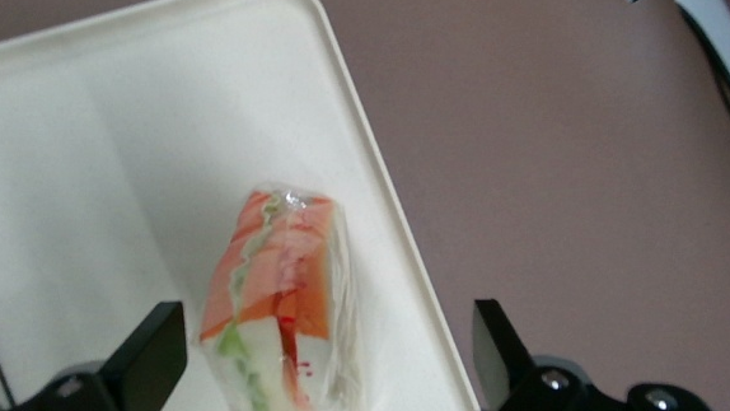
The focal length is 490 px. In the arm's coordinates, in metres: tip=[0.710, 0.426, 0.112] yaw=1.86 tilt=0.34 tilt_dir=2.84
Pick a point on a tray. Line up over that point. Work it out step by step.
Tray: at (117, 135)
Where the gripper would land: (329, 299)
Gap right in the picture ≈ -0.099 m
Gap up in the picture ≈ 0.071 m
Picture right, in the arm's axes = (cos(yaw), sin(yaw)) = (cos(1.86), sin(1.86)) = (-0.285, 0.958)
Picture up, in the arm's axes = (-sin(yaw), cos(yaw)) = (-0.958, -0.285)
Move = gap right × picture right + gap up × picture up = -0.099 × (-0.285, 0.958) + 0.071 × (-0.958, -0.285) = (-0.040, -0.115) m
Goal = tip + move = (0.710, 0.426) + (-0.040, -0.115) = (0.670, 0.311) m
Length of the move = √((-0.040)² + (-0.115)²) = 0.122 m
Lined up already (within 0.02 m)? 0.122 ≥ 0.02, so no
